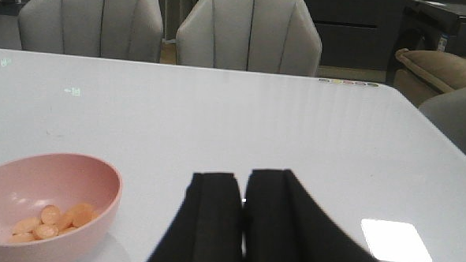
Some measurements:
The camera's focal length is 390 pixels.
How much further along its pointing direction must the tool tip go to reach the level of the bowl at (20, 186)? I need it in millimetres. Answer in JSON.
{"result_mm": 214}
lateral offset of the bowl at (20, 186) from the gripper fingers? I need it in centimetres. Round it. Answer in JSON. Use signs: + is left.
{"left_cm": 20}
